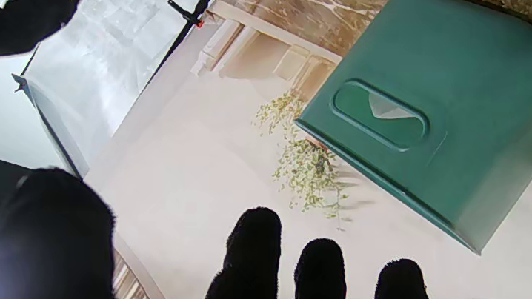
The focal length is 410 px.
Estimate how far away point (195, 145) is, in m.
0.993
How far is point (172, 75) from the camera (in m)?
1.145
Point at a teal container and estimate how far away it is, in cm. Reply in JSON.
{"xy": [433, 109], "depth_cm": 27.7}
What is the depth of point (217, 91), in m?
1.006
